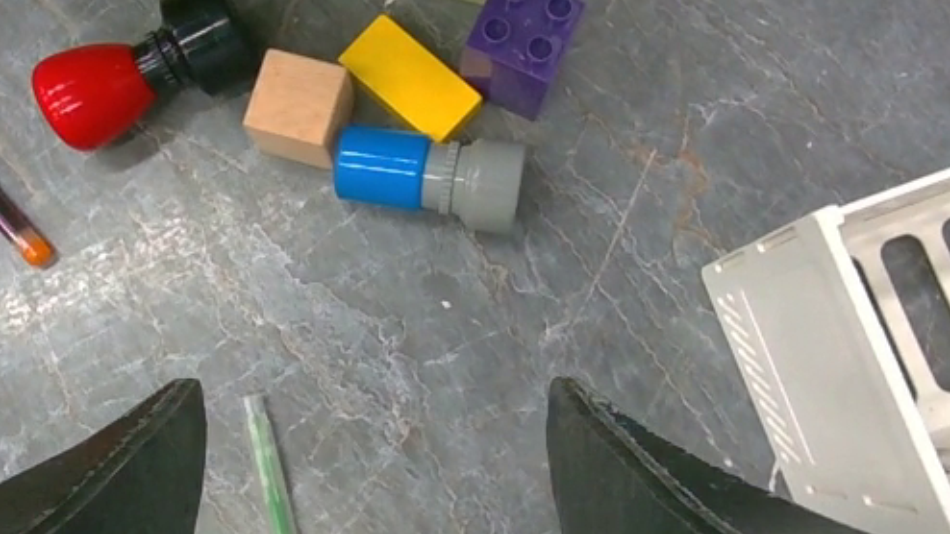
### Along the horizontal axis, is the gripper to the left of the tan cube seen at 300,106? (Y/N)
N

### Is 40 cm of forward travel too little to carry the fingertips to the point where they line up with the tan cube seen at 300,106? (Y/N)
N

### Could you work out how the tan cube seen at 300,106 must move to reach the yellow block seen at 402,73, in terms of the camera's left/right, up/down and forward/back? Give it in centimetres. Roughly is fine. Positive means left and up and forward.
-4, 2, 2

